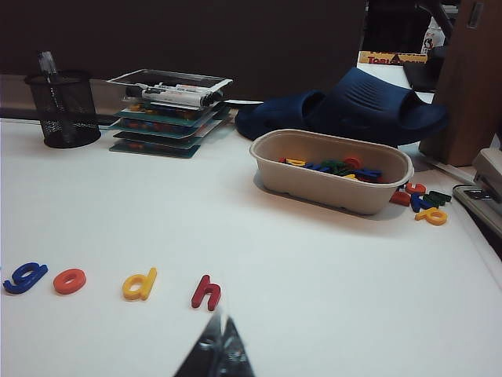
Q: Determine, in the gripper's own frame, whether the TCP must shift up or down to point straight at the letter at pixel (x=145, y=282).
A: Down
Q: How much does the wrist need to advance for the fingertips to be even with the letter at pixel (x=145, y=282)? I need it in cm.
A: Approximately 15.3 cm
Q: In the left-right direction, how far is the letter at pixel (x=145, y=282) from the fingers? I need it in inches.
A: Left 3.5 in
